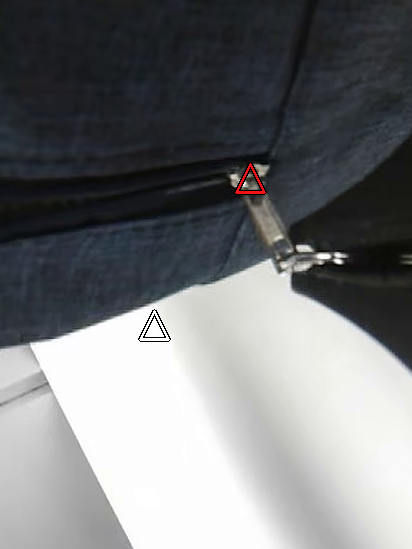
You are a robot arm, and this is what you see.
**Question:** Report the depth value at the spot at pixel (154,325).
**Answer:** around 42 cm

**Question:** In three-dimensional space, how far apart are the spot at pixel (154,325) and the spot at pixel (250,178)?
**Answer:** around 30 cm

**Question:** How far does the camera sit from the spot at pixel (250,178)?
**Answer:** around 12 cm

